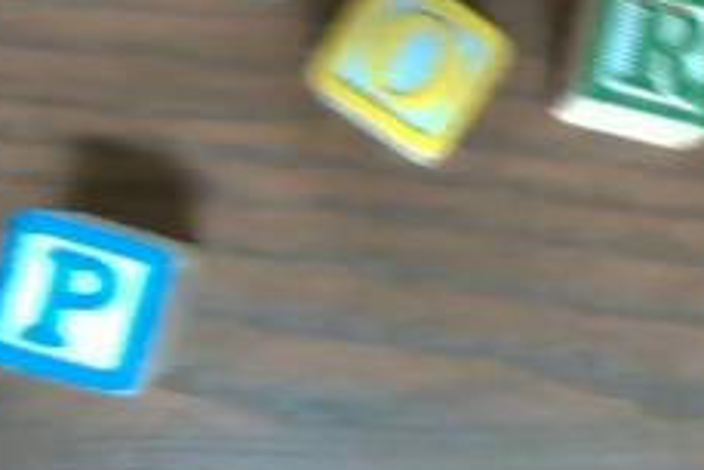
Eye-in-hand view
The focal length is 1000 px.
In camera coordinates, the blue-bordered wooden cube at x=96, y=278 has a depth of 19.2 centimetres.
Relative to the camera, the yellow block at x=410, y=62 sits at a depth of 20.0 centimetres.
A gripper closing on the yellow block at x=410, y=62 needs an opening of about 3.3 centimetres.
